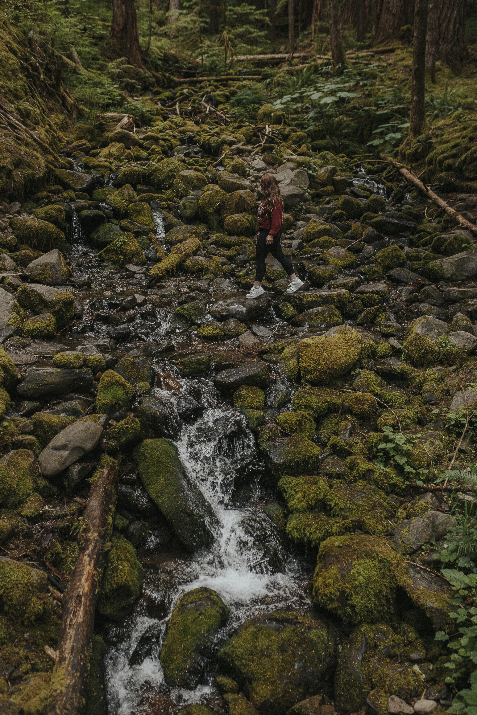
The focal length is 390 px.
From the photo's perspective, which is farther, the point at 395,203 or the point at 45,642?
the point at 395,203

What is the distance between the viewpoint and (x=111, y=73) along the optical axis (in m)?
16.9

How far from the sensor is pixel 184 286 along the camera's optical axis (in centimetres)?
859

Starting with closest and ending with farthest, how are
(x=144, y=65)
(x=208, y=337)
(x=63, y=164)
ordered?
(x=208, y=337) → (x=63, y=164) → (x=144, y=65)

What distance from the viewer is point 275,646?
302cm

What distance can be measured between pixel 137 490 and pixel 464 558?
3.02 metres

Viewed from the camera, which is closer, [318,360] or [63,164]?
[318,360]

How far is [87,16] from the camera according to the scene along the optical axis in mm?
16547

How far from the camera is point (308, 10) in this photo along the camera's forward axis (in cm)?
2719

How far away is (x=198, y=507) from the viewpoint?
13.7 ft

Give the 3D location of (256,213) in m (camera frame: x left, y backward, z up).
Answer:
(-0.50, -10.88, 4.02)

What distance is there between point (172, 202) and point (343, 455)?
370 inches

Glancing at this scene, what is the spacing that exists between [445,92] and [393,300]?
10.5 meters

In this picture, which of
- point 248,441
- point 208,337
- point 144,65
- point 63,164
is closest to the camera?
point 248,441

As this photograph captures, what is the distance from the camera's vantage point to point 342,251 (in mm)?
9406

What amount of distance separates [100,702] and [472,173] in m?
13.5

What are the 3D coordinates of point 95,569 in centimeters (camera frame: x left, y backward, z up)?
(118, -320, -174)

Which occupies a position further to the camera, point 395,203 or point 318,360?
point 395,203

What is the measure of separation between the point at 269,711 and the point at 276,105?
1994 centimetres

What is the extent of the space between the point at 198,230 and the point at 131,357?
5.74 m

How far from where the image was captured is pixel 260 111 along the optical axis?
1697 cm

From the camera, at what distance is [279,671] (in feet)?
9.50

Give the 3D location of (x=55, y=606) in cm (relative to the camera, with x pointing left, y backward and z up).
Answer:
(144, -307, -197)
